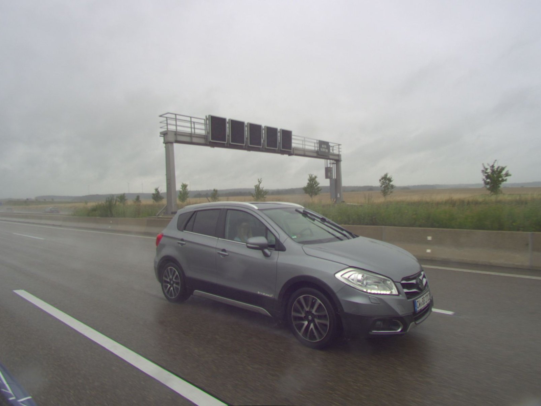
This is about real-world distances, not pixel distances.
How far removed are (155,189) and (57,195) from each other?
6900 centimetres

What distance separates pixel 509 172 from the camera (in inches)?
1192

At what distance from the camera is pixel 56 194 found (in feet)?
12.5

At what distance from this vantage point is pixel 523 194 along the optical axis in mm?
26200

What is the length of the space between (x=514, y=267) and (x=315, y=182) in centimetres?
3470

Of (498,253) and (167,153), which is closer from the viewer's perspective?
(498,253)

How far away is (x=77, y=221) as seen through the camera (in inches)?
1035

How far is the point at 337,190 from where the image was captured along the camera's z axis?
34.0 m

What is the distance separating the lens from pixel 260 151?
2463cm

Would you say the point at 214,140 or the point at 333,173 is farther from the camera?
the point at 333,173

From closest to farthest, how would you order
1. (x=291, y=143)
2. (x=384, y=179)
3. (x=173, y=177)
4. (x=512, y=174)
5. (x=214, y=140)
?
1. (x=173, y=177)
2. (x=214, y=140)
3. (x=291, y=143)
4. (x=512, y=174)
5. (x=384, y=179)

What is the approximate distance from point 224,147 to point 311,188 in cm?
2294

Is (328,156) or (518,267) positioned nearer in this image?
(518,267)

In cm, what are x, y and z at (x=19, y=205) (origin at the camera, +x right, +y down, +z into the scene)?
(-286, 3, 380)

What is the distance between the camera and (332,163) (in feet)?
112

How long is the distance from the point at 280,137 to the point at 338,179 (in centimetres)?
1008

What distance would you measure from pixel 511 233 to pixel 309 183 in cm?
3544

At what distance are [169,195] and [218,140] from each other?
4897 mm

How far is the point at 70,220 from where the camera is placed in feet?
90.4

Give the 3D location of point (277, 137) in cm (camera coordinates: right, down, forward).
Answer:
(55, -486, 2591)

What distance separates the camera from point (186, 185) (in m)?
62.9

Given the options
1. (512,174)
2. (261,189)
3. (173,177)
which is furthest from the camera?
(261,189)

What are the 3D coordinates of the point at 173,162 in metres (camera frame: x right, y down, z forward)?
(-5.56, -2.24, 19.30)
